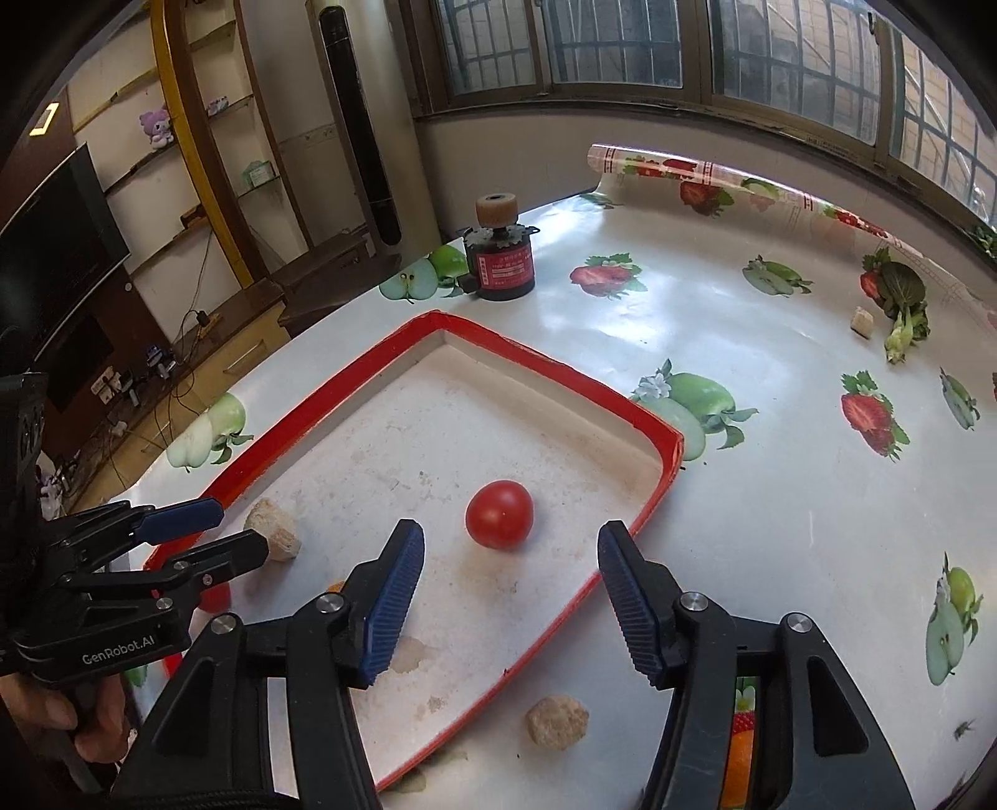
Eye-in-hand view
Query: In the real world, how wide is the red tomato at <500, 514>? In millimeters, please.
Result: About 32 mm.
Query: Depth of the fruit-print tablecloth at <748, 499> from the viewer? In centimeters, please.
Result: About 18.0 cm.
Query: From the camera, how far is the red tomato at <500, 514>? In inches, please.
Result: About 6.6 in.
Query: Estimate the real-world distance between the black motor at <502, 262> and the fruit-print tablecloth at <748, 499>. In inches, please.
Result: About 10.0 in.
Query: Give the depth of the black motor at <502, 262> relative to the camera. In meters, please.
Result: About 0.297 m.
